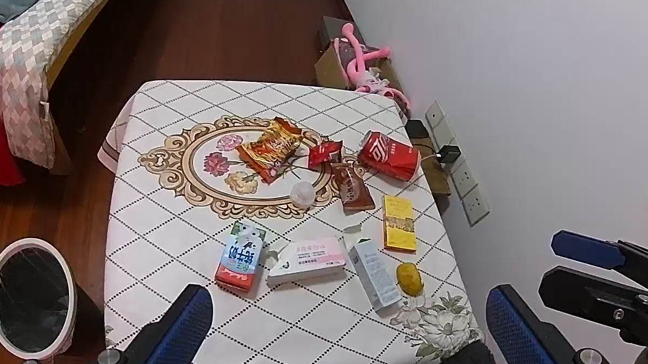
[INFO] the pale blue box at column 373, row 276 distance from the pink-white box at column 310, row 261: 3.7 inches
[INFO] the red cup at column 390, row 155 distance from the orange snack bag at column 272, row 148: 8.1 inches
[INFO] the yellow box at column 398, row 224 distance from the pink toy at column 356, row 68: 35.5 inches
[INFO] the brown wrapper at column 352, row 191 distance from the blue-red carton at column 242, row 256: 8.4 inches
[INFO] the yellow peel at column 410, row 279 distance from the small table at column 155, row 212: 15.6 inches
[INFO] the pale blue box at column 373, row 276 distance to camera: 18.2 inches
